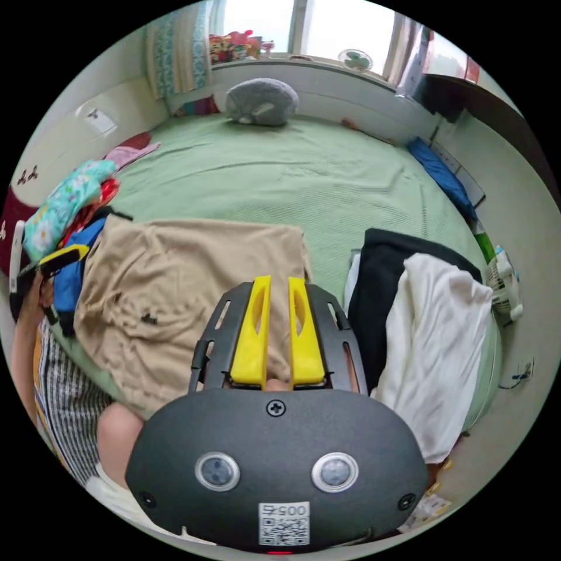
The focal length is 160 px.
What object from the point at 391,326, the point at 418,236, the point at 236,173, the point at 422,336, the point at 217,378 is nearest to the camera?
the point at 217,378

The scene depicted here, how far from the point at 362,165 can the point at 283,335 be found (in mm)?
667

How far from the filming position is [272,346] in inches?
8.91

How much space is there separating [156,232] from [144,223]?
7.8cm

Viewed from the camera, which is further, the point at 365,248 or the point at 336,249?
the point at 336,249

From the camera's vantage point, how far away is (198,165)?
0.423 meters

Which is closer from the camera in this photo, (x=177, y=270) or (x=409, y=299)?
(x=409, y=299)

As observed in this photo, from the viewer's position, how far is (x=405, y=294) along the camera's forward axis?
157 millimetres

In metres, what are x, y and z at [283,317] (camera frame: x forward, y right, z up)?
(0.240, 0.004, -0.050)

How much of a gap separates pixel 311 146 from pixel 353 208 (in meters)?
0.428

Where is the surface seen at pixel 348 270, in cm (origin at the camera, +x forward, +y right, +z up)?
(28.5, 12.4, 2.4)

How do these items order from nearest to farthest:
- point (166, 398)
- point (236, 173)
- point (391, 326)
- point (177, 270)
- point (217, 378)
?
1. point (217, 378)
2. point (391, 326)
3. point (166, 398)
4. point (177, 270)
5. point (236, 173)

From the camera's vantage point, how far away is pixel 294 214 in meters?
0.338

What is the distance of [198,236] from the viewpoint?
0.998 feet

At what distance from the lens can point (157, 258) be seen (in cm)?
28.1

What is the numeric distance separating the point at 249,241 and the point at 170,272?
16.9 centimetres

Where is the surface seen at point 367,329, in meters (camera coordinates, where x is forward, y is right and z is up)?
(0.180, 0.106, -0.056)

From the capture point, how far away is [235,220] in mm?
323

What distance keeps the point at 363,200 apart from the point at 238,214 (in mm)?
330

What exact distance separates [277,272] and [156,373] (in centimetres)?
27.8

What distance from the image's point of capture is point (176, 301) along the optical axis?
10.08 inches

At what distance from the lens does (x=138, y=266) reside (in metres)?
0.263
